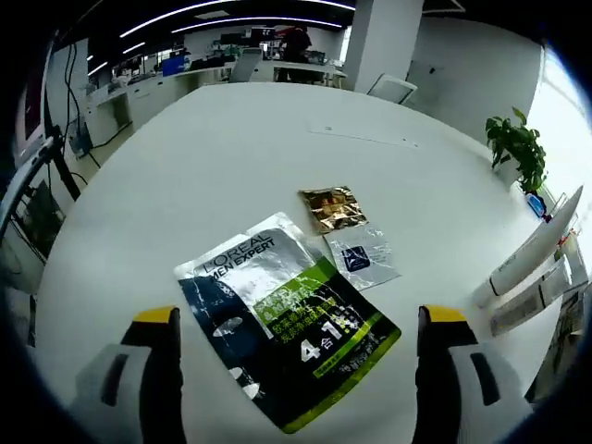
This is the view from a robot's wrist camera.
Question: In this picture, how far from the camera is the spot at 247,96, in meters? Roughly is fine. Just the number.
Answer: 0.51

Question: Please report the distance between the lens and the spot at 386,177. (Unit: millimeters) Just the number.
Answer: 275

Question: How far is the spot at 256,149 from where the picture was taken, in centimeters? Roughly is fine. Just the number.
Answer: 28

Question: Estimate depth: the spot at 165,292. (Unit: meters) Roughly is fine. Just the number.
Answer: 0.13

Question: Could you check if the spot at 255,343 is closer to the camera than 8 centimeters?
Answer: no

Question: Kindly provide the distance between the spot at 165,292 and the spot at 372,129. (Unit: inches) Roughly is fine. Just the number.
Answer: 20

